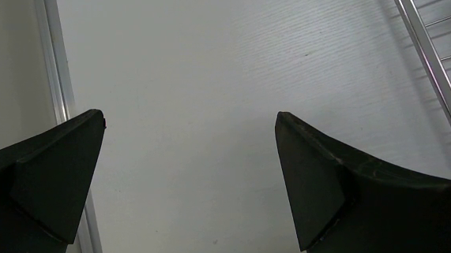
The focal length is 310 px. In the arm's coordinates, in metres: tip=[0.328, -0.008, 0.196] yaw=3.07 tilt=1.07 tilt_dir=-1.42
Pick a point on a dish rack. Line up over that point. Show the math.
Dish rack: at (438, 65)
Spot straight below the gripper: (261, 123)
Gap right in the picture: about 0.124 m
Gap up in the picture: about 0.031 m
Picture right, in the arm's axes = (cos(yaw), sin(yaw)) = (cos(3.07), sin(3.07)) = (-0.997, 0.072)
Picture up, in the arm's axes = (-sin(yaw), cos(yaw)) = (-0.072, -0.997)
Move = gap right * picture right + gap up * picture up = 0.124 * (-0.997, 0.072) + 0.031 * (-0.072, -0.997) = (-0.126, -0.022) m
Target = tip + move = (0.328, -0.008) + (-0.126, -0.022) = (0.202, -0.030) m
Length of the move = sqrt((-0.126)^2 + (-0.022)^2) = 0.128 m
Already lined up (within 0.02 m)? 0.128 >= 0.02, so no
